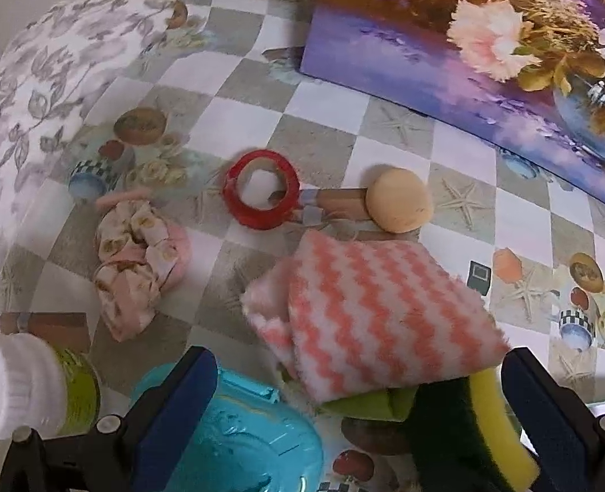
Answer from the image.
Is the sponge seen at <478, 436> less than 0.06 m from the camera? no
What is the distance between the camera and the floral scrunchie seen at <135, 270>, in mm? 198 mm
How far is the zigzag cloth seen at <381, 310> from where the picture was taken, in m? 0.155 m
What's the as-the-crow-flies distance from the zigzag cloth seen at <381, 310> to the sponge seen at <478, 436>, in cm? 8.0 cm
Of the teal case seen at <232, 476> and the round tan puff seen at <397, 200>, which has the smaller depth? the teal case
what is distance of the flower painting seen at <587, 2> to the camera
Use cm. 16.3 cm
